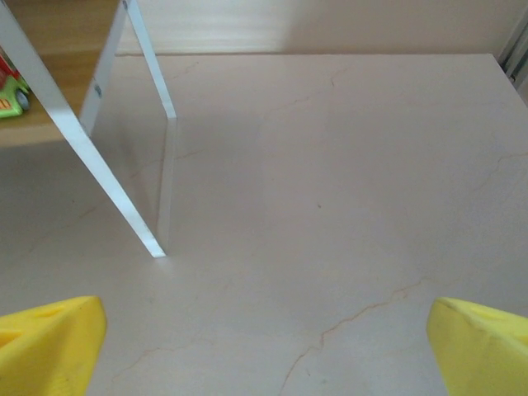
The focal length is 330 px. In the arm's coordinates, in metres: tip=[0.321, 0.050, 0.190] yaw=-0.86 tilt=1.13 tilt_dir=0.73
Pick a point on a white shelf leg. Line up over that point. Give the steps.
White shelf leg: at (15, 43)
Spot straight below the gripper: (274, 394)
Gap right in the image ≈ -0.107 m
Gap up in the image ≈ 0.105 m
Image right, in the arm's axes = (cos(yaw), sin(yaw)) = (cos(-0.86), sin(-0.86)) = (0.652, -0.758)
Image up, in the arm's axes = (-sin(yaw), cos(yaw)) = (0.758, 0.652)
Move = gap right * image right + gap up * image up = -0.107 * (0.652, -0.758) + 0.105 * (0.758, 0.652) = (0.010, 0.150) m
New position = tip + move = (0.321, 0.050) + (0.010, 0.150) = (0.331, 0.200) m
Length of the move = sqrt(0.010^2 + 0.150^2) = 0.150 m
Lined up to begin with (within 0.02 m)? 0.150 >= 0.02, so no
